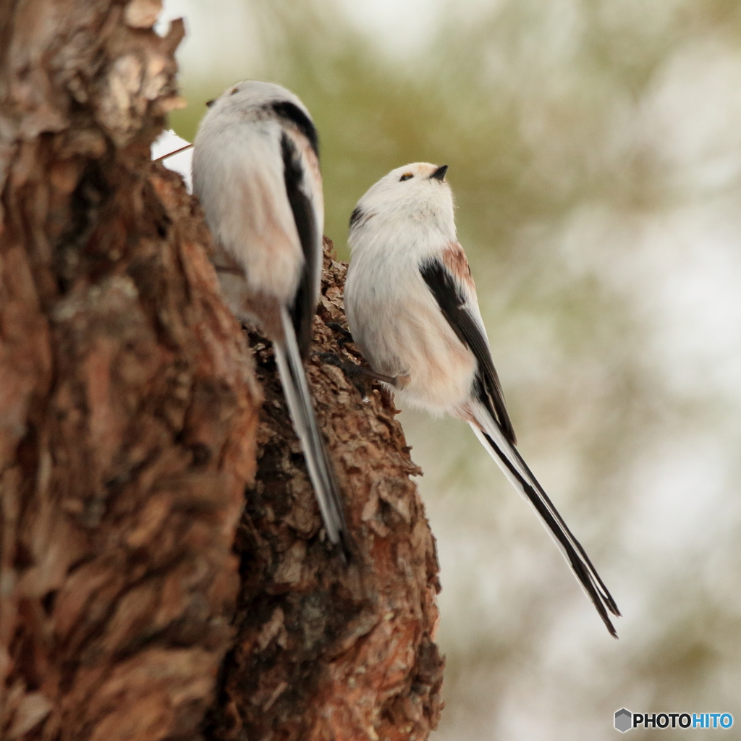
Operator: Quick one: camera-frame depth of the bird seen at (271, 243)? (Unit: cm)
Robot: 30.6cm
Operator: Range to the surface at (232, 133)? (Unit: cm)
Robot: 31.2cm
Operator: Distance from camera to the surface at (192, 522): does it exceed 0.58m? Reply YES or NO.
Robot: NO
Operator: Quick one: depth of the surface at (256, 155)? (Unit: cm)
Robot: 30.5cm
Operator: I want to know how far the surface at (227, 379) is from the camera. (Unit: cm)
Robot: 25.3cm
